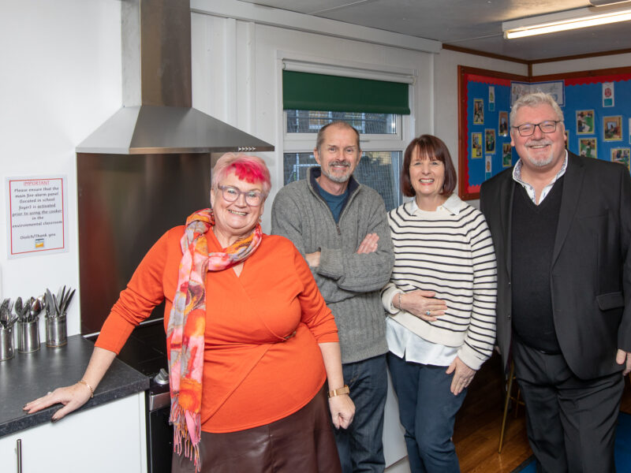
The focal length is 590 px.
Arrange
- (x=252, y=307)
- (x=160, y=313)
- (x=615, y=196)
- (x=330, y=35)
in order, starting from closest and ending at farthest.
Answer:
(x=252, y=307)
(x=615, y=196)
(x=160, y=313)
(x=330, y=35)

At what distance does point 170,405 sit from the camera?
1.78 metres

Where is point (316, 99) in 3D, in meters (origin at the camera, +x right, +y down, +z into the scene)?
(0.01, -0.68, 2.96)

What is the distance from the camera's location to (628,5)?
255 cm

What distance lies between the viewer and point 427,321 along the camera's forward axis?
7.10 feet

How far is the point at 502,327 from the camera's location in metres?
2.16

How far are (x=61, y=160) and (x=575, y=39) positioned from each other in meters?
3.04

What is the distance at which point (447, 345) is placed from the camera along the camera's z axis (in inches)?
84.3

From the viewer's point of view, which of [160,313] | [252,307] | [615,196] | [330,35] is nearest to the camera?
[252,307]

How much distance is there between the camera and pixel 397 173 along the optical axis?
144 inches

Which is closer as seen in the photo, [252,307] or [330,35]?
[252,307]

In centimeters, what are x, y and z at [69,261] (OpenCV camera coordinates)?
(-89, 9, 216)

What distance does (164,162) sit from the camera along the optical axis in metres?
2.37

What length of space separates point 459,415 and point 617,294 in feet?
5.57

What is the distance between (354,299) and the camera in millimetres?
2182

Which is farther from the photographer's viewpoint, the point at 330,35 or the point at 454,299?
the point at 330,35

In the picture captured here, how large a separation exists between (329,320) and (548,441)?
1040 millimetres

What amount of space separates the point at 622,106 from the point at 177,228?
361 centimetres

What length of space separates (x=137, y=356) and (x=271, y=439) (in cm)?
69

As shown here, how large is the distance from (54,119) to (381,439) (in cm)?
171

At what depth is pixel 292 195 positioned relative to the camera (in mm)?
2181

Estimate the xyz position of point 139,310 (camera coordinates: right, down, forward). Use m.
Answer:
(-0.51, 0.21, 1.72)

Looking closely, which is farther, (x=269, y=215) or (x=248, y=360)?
(x=269, y=215)
